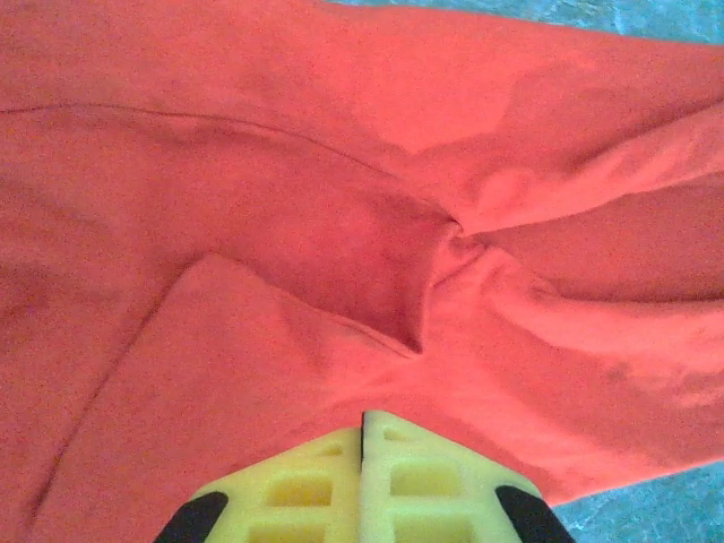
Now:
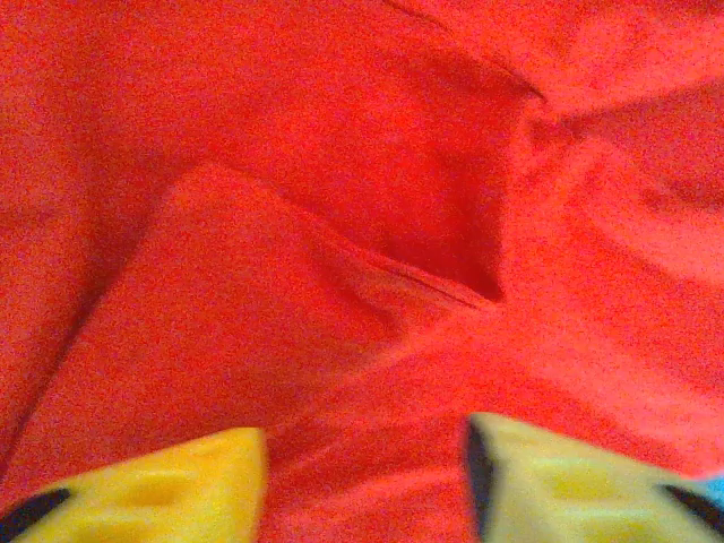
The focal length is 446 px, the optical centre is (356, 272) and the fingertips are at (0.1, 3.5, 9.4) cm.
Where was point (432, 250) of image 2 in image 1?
[376, 318]
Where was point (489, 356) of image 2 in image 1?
[415, 397]
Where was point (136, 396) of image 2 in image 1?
[149, 426]
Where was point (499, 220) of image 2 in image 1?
[423, 299]
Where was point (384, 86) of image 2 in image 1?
[352, 212]
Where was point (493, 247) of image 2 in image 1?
[418, 317]
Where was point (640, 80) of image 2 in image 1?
[527, 216]
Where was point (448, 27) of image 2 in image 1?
[398, 177]
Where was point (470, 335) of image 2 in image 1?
[401, 380]
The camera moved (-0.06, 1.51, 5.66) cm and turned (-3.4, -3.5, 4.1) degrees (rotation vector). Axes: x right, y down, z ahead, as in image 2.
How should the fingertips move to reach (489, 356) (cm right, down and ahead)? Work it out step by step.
Match in image 1: (415, 397)
Lens distortion: small
With the camera's turn undone = (415, 397) rotated by (3.4, 3.5, -4.1) degrees = (450, 365)
Disparity in x = 450 - 489 = -39 px
Pixels from centre = 450 - 356 = 94 px
Depth = (focal length * move right - pixels from centre * move ahead) / disparity = (446 * (-0.06) - 94 * 5.66) / (-39) = (-26.76 - 532.04) / (-39) = -558.8 / (-39) = 14.3 cm
Right of the camera = (x - centre x) * depth / focal length = (489 - 356) * 14.3 / 446 = 4.3 cm
Down from the camera = (y - centre y) * depth / focal length = (356 - 272) * 14.3 / 446 = 2.7 cm
Offset = (right, down, depth) - fingertips = (4.3, 2.7, 14.3) - (0.1, 3.5, 9.4) = (4.2, -0.8, 4.9) cm
Between the fingers? no
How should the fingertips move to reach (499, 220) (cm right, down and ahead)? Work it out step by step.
Match in image 1: (423, 299)
Lens distortion: small
With the camera's turn undone = (423, 299) rotated by (3.4, 3.5, -4.1) degrees = (452, 267)
Disparity in x = 452 - 499 = -47 px
Pixels from centre = 452 - 356 = 96 px
Depth = (focal length * move right - pixels from centre * move ahead) / disparity = (446 * (-0.06) - 96 * 5.66) / (-47) = (-26.76 - 543.36) / (-47) = -570.12 / (-47) = 12.1 cm
Right of the camera = (x - centre x) * depth / focal length = (499 - 356) * 12.1 / 446 = 3.9 cm
Down from the camera = (y - centre y) * depth / focal length = (220 - 272) * 12.1 / 446 = -1.4 cm
Offset = (right, down, depth) - fingertips = (3.9, -1.4, 12.1) - (0.1, 3.5, 9.4) = (3.8, -4.9, 2.7) cm
Between the fingers? no
